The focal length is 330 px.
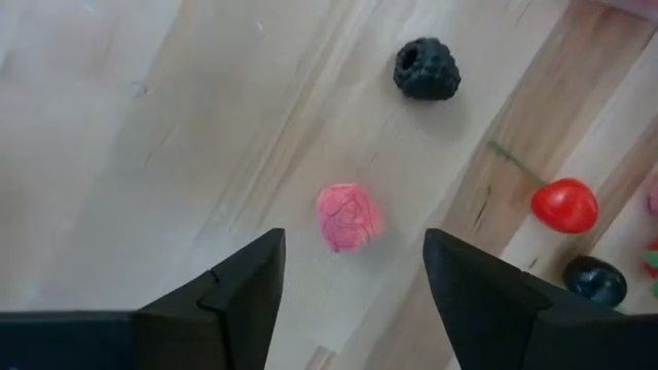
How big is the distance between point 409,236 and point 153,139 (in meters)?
0.117

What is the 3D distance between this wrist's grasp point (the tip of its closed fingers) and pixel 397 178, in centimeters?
4.8

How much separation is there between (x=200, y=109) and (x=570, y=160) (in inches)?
6.55

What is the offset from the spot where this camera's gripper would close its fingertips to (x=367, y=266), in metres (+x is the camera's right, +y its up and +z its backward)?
(0.007, -0.017, -0.045)

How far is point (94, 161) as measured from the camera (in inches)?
5.13

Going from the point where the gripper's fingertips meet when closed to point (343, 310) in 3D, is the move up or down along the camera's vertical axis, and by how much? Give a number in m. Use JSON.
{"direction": "down", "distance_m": 0.039}

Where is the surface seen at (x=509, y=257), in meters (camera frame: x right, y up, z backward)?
(0.087, -0.034, -0.162)

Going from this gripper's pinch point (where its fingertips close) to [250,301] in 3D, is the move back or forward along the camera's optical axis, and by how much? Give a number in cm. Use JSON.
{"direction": "back", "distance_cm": 4.0}

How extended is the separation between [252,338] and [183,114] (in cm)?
9.4

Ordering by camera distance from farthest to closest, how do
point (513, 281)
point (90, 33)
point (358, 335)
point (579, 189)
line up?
point (358, 335), point (579, 189), point (90, 33), point (513, 281)

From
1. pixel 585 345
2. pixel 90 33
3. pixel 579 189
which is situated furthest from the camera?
pixel 579 189

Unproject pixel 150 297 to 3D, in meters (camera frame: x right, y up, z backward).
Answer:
(-0.080, -0.048, -0.145)

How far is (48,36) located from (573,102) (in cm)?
21.4

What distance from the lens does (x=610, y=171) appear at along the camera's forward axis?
15.9 centimetres

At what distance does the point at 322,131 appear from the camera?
0.456ft

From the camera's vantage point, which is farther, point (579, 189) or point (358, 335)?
point (358, 335)

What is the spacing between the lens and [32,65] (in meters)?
0.121

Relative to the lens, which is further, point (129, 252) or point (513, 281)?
point (129, 252)

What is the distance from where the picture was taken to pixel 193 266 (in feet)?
0.475

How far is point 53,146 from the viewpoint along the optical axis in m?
0.127

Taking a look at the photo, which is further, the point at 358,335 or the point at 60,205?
the point at 358,335

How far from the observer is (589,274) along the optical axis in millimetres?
155

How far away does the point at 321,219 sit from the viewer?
0.463 feet

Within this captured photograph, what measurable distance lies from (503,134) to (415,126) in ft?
0.134

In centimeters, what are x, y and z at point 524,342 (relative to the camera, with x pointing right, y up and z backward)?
(3.6, -2.9, -6.2)

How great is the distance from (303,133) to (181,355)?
10.5 cm

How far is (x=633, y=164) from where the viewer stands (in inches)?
6.27
